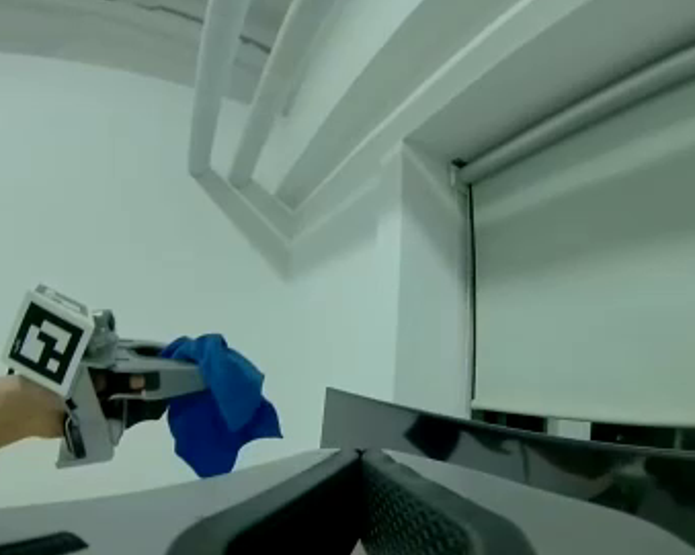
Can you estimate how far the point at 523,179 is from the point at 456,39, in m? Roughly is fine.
0.37
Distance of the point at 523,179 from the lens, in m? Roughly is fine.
0.65
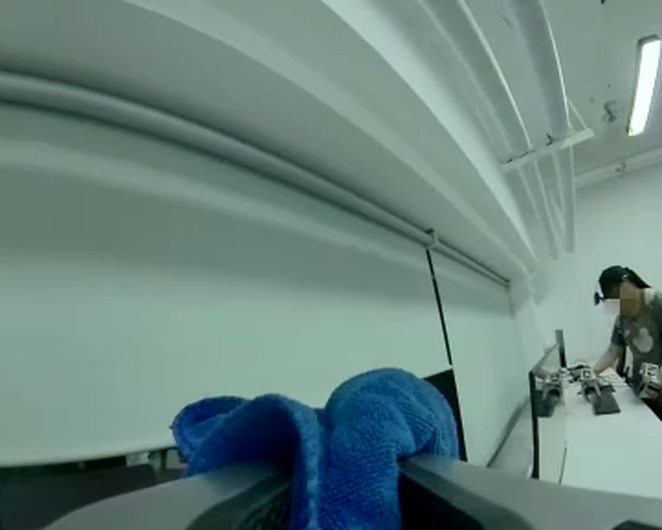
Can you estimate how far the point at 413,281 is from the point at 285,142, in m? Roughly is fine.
0.69
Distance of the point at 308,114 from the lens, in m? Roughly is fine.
0.60
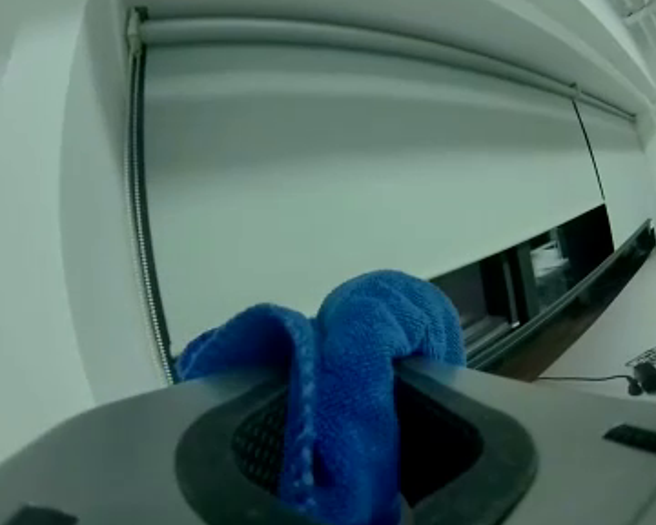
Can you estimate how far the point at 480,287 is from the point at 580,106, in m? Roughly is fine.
1.27
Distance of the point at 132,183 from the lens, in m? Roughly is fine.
0.39
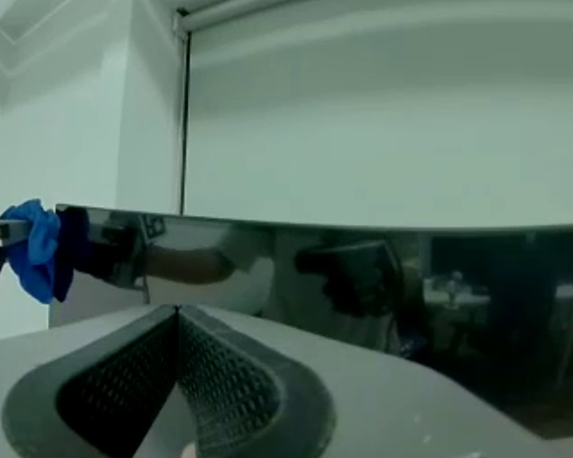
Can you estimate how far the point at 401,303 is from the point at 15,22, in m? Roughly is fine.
1.46
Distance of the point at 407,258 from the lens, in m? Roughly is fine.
0.18
